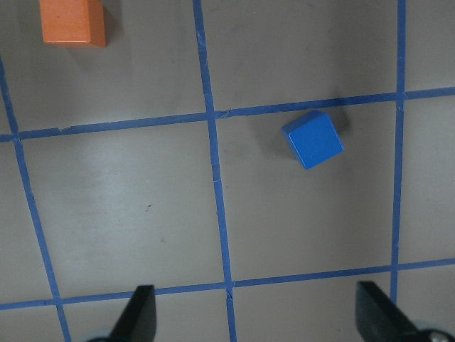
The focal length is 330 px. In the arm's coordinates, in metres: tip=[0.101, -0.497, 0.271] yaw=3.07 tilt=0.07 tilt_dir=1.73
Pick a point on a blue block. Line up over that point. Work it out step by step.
Blue block: at (313, 139)
Going straight down, the gripper lands at: (234, 176)
Gap right in the image: about 0.088 m
Gap up in the image: about 0.050 m
Image right, in the arm's axes = (cos(yaw), sin(yaw)) = (cos(3.07), sin(3.07)) = (-0.997, 0.072)
Image up, in the arm's axes = (-sin(yaw), cos(yaw)) = (-0.072, -0.997)
Move = gap right * image right + gap up * image up = 0.088 * (-0.997, 0.072) + 0.050 * (-0.072, -0.997) = (-0.091, -0.044) m
Goal = tip + move = (0.101, -0.497) + (-0.091, -0.044) = (0.010, -0.541) m
Distance to move = sqrt((-0.091)^2 + (-0.044)^2) = 0.101 m
Already lined up (within 0.02 m)? 0.101 >= 0.02, so no
